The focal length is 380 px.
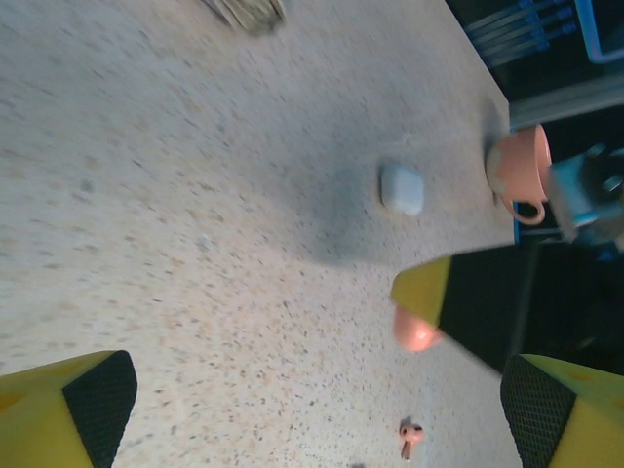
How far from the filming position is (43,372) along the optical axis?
0.249 feet

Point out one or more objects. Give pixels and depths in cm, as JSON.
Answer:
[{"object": "white case", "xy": [402, 188], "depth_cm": 34.8}, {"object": "orange cup", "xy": [522, 174], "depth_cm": 55.5}]

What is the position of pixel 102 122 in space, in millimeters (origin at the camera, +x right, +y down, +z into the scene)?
(-98, -52, 176)

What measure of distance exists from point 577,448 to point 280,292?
0.638 feet

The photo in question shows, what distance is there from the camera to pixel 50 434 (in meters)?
0.067

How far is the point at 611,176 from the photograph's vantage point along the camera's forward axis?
0.178 metres

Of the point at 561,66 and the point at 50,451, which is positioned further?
the point at 561,66

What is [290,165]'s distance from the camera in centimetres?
26.8

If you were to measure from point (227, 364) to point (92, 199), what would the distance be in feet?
0.369

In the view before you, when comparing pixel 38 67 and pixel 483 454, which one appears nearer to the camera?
pixel 38 67

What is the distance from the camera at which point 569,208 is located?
0.191 metres

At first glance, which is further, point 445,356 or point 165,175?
point 445,356

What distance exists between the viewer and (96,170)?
0.172 m

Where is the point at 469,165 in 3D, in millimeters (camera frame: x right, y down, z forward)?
(230, -100, 552)

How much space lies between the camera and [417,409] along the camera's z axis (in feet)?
1.226

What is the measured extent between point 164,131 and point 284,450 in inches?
8.11

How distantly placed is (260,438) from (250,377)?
1.50 inches

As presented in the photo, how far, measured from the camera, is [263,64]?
25.7 centimetres
